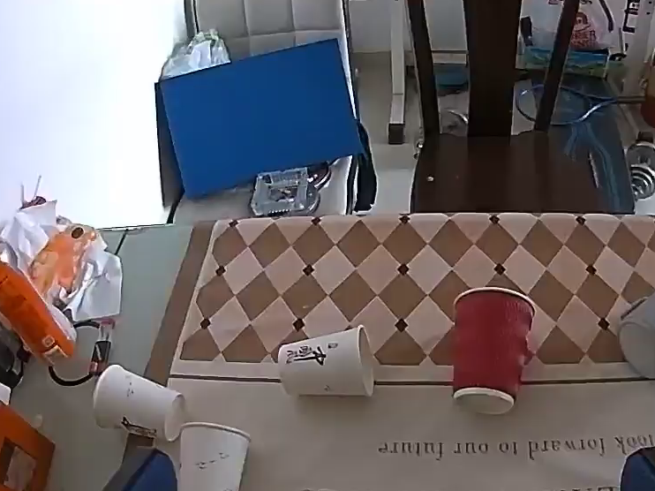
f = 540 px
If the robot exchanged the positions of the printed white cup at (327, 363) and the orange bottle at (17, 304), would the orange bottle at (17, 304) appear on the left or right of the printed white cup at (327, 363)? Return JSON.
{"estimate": "right"}
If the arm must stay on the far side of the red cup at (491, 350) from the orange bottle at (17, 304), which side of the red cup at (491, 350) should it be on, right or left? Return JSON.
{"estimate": "right"}
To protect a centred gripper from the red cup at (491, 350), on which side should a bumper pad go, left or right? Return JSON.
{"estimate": "right"}
